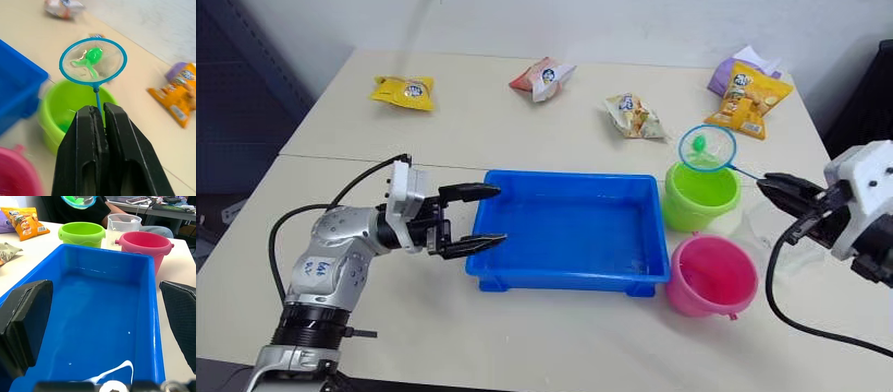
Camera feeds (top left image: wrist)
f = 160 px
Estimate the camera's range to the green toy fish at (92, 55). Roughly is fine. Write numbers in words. Nineteen centimetres
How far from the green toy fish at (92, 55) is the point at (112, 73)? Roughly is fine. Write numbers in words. Four centimetres
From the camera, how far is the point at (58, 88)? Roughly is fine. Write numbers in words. Twenty-two centimetres
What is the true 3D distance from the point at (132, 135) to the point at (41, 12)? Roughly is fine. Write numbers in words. Fifty-three centimetres
